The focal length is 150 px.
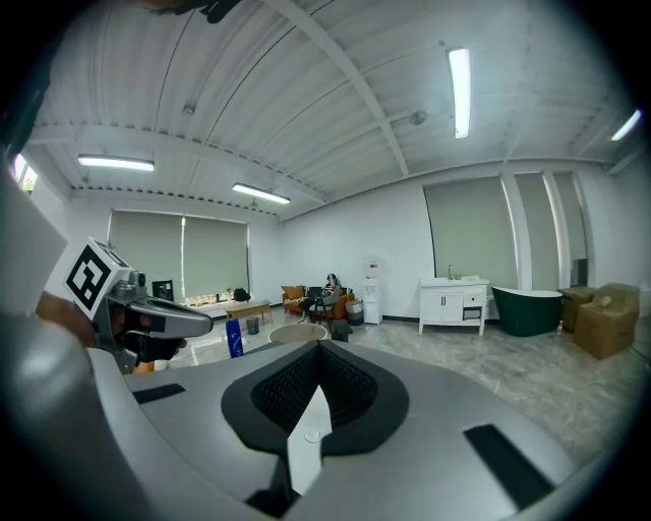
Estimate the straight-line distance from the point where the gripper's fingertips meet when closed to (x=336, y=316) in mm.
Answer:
2747

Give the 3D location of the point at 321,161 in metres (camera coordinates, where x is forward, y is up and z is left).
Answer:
(2.165, 1.639, 0.020)

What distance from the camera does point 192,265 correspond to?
9.220 feet

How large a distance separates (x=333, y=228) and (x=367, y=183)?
1.216 m

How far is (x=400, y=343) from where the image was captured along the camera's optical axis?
1.813m

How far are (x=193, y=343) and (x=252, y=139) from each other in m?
3.047

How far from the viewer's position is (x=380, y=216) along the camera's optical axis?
9.171 ft

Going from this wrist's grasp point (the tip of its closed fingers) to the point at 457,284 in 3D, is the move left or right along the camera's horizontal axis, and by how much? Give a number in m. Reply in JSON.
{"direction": "right", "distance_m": 1.823}

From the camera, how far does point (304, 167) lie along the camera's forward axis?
7.519 ft

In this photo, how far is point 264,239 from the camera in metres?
4.099

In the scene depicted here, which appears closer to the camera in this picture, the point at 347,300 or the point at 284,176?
the point at 284,176

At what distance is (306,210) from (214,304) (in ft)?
10.412

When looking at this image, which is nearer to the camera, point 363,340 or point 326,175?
point 363,340

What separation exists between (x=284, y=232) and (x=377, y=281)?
3058mm

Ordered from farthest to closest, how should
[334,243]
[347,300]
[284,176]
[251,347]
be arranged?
1. [334,243]
2. [347,300]
3. [284,176]
4. [251,347]

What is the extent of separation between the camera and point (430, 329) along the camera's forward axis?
2.010m

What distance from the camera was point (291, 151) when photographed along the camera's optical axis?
1.871 metres

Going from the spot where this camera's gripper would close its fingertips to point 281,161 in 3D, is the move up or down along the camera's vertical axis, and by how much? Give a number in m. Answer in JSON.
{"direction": "up", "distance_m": 1.649}

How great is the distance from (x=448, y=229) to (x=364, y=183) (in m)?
1.746

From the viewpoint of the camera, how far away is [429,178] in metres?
2.216

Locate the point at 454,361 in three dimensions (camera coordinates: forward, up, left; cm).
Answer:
(116.2, -102.6, -138.3)

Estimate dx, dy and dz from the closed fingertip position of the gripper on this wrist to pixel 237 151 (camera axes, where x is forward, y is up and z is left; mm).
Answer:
(1566, 1622, 1175)

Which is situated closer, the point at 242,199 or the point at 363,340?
the point at 363,340

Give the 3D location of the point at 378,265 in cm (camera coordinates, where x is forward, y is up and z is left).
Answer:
(282.9, -0.8, -106.2)

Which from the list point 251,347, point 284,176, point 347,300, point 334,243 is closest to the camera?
point 251,347

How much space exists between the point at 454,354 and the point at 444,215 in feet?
7.041

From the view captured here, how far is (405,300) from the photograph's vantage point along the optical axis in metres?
2.526
